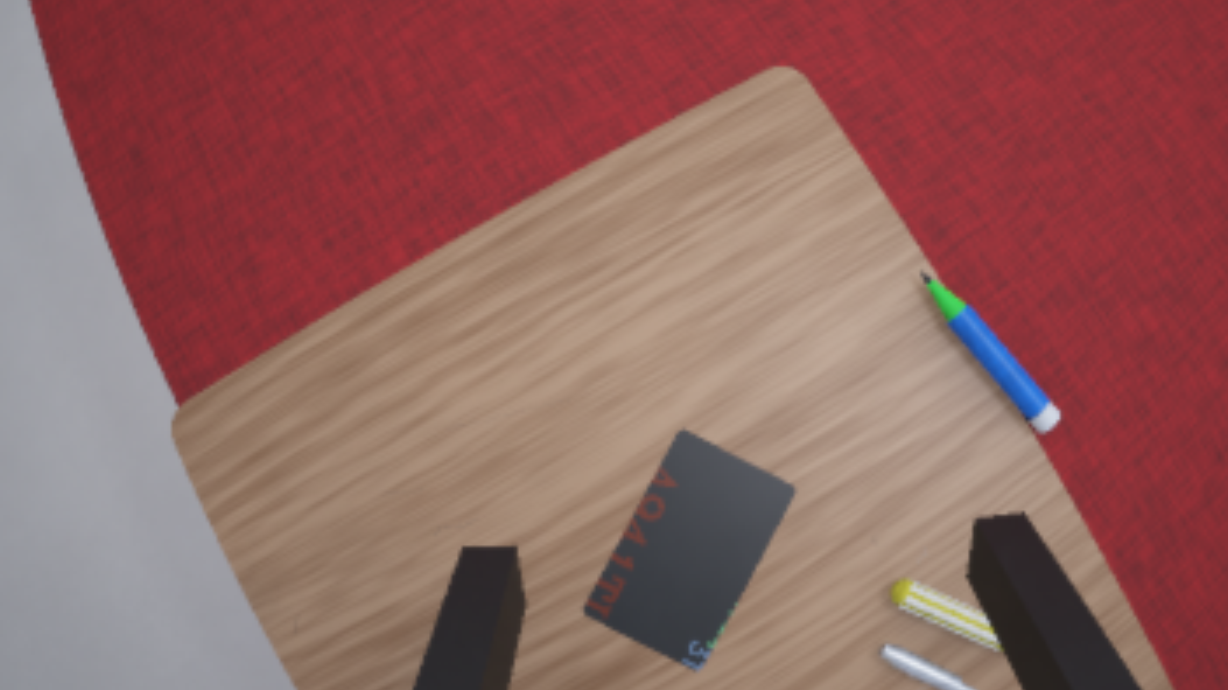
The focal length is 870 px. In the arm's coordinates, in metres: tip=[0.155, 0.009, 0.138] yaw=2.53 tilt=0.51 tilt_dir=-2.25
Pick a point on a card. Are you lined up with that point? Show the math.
Card: pixel (690, 551)
Where the gripper would land: (692, 509)
Gap right in the picture ≈ -0.002 m
Gap up in the picture ≈ -0.017 m
Picture right, in the arm's axes = (cos(yaw), sin(yaw)) = (cos(2.53), sin(2.53)) = (-0.819, 0.574)
Picture up, in the arm's axes = (-sin(yaw), cos(yaw)) = (-0.574, -0.819)
Move = gap right × picture right + gap up × picture up = -0.002 × (-0.819, 0.574) + (-0.017) × (-0.574, -0.819) = (0.011, 0.013) m
New position = tip + move = (0.155, 0.009) + (0.011, 0.013) = (0.166, 0.022) m
Length of the move = √(0.011² + 0.013²) = 0.017 m
Lined up (within 0.02 m)? 0.017 < 0.02, so yes
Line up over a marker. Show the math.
Marker: pixel (995, 359)
Where the gripper would land: (692, 509)
Gap right in the picture ≈ 0.129 m
Gap up in the picture ≈ 0.054 m
Picture right, in the arm's axes = (cos(yaw), sin(yaw)) = (cos(2.53), sin(2.53)) = (-0.819, 0.574)
Picture up, in the arm's axes = (-sin(yaw), cos(yaw)) = (-0.574, -0.819)
Move = gap right × picture right + gap up × picture up = 0.129 × (-0.819, 0.574) + 0.054 × (-0.574, -0.819) = (-0.137, 0.030) m
New position = tip + move = (0.155, 0.009) + (-0.137, 0.030) = (0.018, 0.039) m
Length of the move = √((-0.137)² + 0.030²) = 0.140 m
Lined up already (within 0.02 m)? 0.140 ≥ 0.02, so no
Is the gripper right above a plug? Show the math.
Plug: pixel (925, 670)
Where the gripper would land: (692, 509)
Gap right in the picture ≈ 0.091 m
Gap up in the picture ≈ -0.073 m
Picture right, in the arm's axes = (cos(yaw), sin(yaw)) = (cos(2.53), sin(2.53)) = (-0.819, 0.574)
Picture up, in the arm's axes = (-sin(yaw), cos(yaw)) = (-0.574, -0.819)
Move = gap right × picture right + gap up × picture up = 0.091 × (-0.819, 0.574) + (-0.073) × (-0.574, -0.819) = (-0.033, 0.112) m
New position = tip + move = (0.155, 0.009) + (-0.033, 0.112) = (0.122, 0.121) m
Length of the move = √((-0.033)² + 0.112²) = 0.117 m
Lined up (within 0.02 m)? 0.117 ≥ 0.02, so no
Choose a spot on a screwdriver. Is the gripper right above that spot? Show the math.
Screwdriver: pixel (946, 611)
Where the gripper would land: (692, 509)
Gap right in the picture ≈ 0.100 m
Gap up in the picture ≈ -0.049 m
Picture right, in the arm's axes = (cos(yaw), sin(yaw)) = (cos(2.53), sin(2.53)) = (-0.819, 0.574)
Picture up, in the arm's axes = (-sin(yaw), cos(yaw)) = (-0.574, -0.819)
Move = gap right × picture right + gap up × picture up = 0.100 × (-0.819, 0.574) + (-0.049) × (-0.574, -0.819) = (-0.054, 0.098) m
New position = tip + move = (0.155, 0.009) + (-0.054, 0.098) = (0.101, 0.107) m
Length of the move = √((-0.054)² + 0.098²) = 0.112 m
Lined up (within 0.02 m)? 0.112 ≥ 0.02, so no
